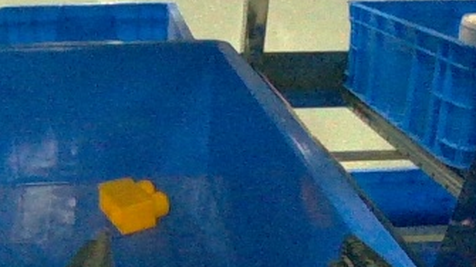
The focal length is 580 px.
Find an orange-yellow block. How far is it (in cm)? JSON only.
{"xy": [132, 202], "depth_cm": 58.7}
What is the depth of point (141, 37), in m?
1.072
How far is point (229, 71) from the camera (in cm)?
56.7
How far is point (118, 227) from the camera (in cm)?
58.9
